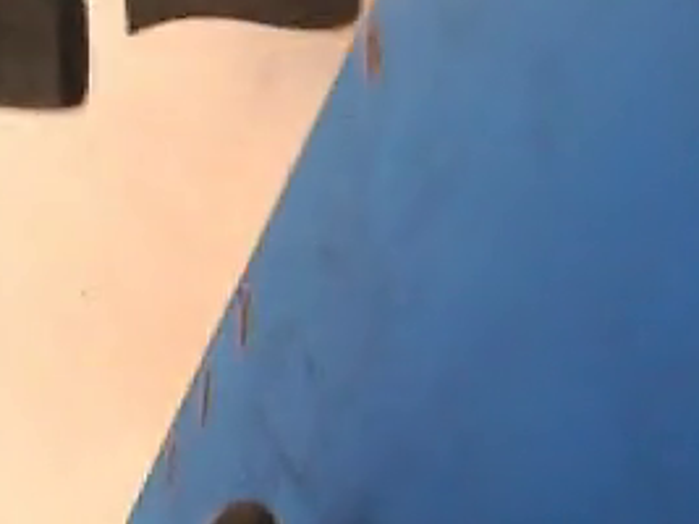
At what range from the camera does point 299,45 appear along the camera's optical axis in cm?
32.6

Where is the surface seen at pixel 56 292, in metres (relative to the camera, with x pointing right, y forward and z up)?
(-0.095, 0.425, -0.010)

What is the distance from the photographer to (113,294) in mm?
389

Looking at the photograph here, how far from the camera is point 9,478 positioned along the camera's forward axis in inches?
16.89

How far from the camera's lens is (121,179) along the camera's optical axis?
39.9 cm

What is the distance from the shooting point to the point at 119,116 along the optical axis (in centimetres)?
40.9

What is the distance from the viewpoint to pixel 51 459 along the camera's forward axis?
404 millimetres

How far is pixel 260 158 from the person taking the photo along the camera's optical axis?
1.089ft

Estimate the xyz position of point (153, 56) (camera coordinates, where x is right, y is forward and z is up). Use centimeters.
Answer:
(-5.9, 39.5, 6.3)

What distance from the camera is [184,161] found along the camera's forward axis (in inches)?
14.44

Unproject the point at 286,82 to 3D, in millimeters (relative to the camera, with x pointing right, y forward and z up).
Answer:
(-16, 328, 46)

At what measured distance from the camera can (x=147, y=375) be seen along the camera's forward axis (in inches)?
14.23
